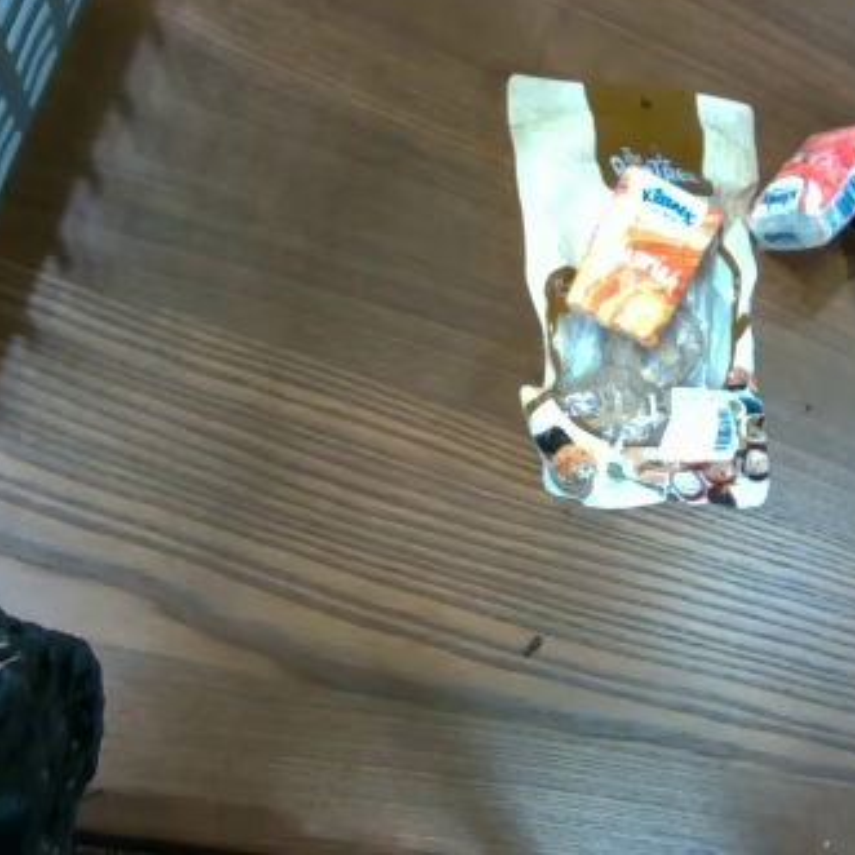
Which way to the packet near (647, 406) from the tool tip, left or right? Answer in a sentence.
With respect to the fingers, the packet near (647, 406) is located on the right.
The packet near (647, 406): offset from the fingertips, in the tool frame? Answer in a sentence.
Move 66 millimetres to the right, 125 millimetres down and 316 millimetres forward.
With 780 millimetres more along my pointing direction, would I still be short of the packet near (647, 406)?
No
